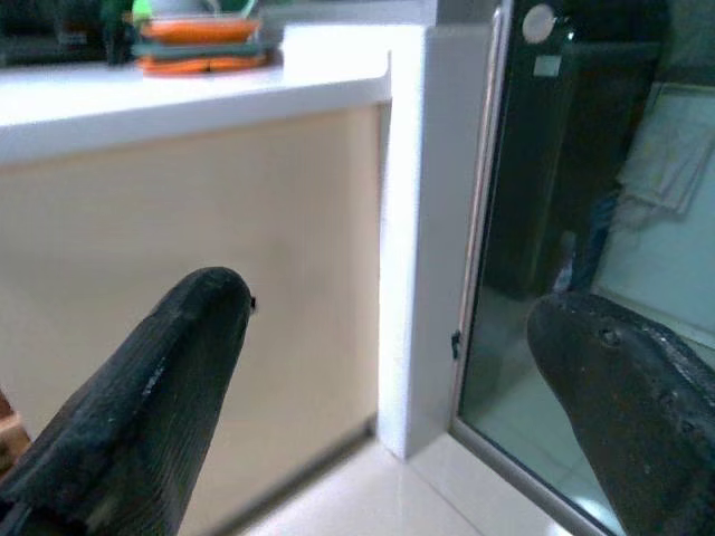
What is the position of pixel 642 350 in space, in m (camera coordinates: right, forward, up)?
(0.045, 0.069, -0.013)

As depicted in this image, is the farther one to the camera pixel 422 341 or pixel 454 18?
pixel 422 341

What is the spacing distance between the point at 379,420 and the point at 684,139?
88.5 cm

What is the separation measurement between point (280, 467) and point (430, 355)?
1.113ft

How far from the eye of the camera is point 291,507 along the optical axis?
2.804 ft

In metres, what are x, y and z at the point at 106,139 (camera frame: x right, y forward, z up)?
(-0.244, 0.448, 0.125)

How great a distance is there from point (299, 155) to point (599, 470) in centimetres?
52.6

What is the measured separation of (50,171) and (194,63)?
32.3 cm

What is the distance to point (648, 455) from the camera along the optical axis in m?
0.067

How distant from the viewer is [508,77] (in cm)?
66.5

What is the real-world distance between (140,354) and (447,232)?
0.686 meters

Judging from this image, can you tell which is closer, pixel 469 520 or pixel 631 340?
pixel 631 340

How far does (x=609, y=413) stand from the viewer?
2.94 inches

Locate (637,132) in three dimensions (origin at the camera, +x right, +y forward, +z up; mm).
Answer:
(663, 1025, 306)

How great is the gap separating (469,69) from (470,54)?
2.0 cm

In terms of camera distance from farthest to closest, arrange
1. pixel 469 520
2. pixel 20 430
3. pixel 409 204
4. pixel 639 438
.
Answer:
pixel 469 520 → pixel 409 204 → pixel 20 430 → pixel 639 438

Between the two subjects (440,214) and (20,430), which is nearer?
(20,430)

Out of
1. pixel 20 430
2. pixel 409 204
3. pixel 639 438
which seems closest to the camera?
pixel 639 438

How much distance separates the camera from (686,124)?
935 millimetres

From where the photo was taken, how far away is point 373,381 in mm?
860

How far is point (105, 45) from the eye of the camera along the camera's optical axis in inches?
37.99

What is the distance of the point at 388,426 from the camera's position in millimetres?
904

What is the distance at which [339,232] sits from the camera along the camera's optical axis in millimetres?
655
